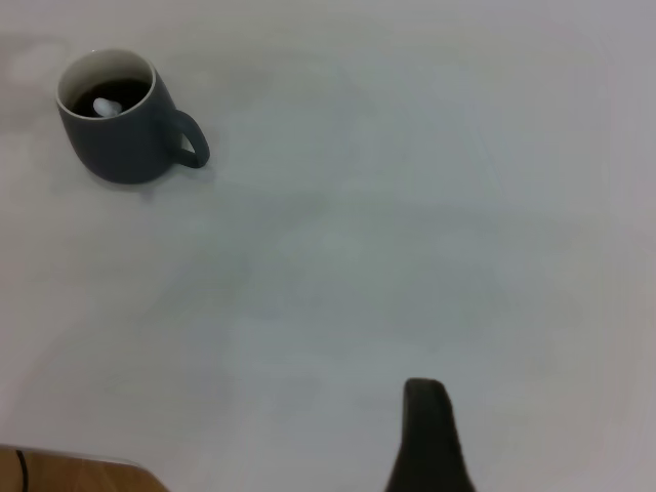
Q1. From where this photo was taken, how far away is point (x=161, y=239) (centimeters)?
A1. Roughly 53.8 centimeters

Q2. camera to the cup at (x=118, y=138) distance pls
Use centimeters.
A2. Roughly 51.2 centimeters

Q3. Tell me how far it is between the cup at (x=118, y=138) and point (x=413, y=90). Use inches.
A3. Roughly 11.4 inches

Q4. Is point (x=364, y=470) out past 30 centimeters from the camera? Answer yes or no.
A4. Yes

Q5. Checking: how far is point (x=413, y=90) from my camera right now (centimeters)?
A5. Roughly 62.5 centimeters

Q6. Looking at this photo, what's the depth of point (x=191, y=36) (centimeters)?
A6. Roughly 66.1 centimeters

